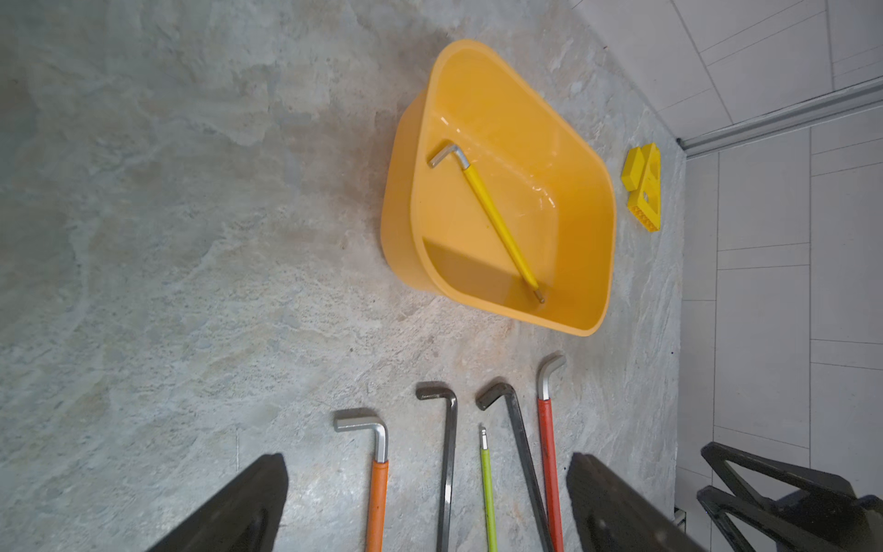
Query: Sideways and up-down adjustment to point the claw at the yellow-sleeved hex key located at 496,219 in metres? Return JSON. Use signs: + is right and down.
Result: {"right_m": 0.064, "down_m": -0.012}
Query: Along the approach axis only, how far from the fingertips to the yellow-sleeved hex key located at 496,219 in metres? Return JSON.
Result: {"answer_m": 0.224}
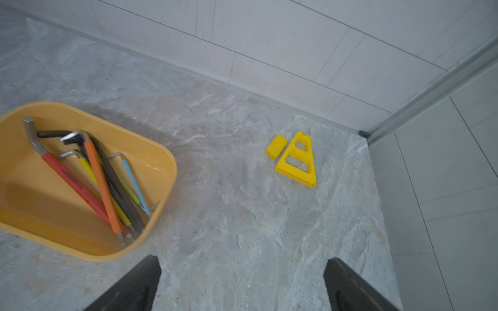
Query: Along the approach axis only, how far from the fingertips to the small yellow block in metres? Return JSON.
Result: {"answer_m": 0.327}
